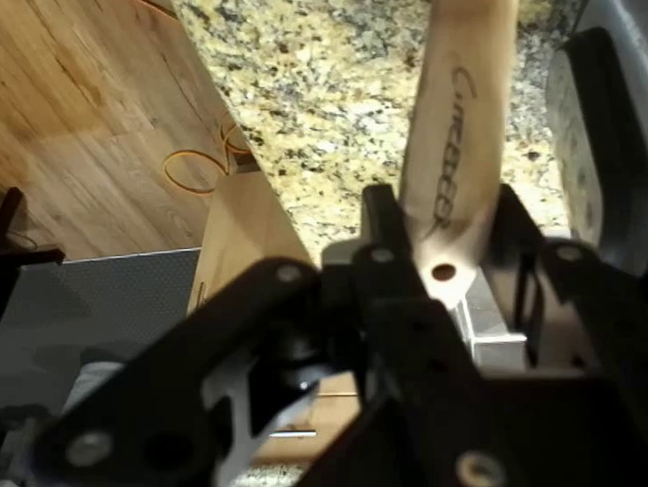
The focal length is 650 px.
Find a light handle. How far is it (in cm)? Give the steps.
Position in the image: (469, 43)
Edges: (422, 68), (511, 80)
Size in the image = √((511 - 422)² + (80 - 68)²) = 90 px
True size ≈ 2.0 cm
Distance from the camera = focal length × true size / size in the image = 650 × 2.0 / 90 = 14.4 cm
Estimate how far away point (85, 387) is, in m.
3.070
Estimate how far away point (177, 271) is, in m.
2.388
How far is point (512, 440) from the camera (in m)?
0.082
